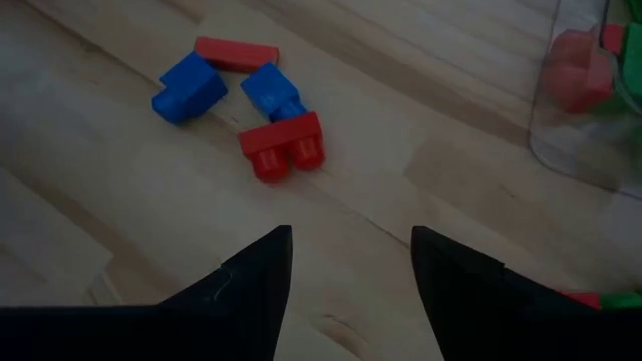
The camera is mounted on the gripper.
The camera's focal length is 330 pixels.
- Is the width of the red block @ (235, 56) above 1 cm? Yes or no?
- yes
- width of the blue brick @ (195, 90)? Tell me briefly.
- Somewhere near 5.8 cm.
- What's the depth of the red block @ (235, 56) in this frame? Tell me briefly.
- Its depth is about 29.1 cm.
- What's the camera depth reading for the blue brick @ (195, 90)? Tell me briefly.
- Close to 26.6 cm.
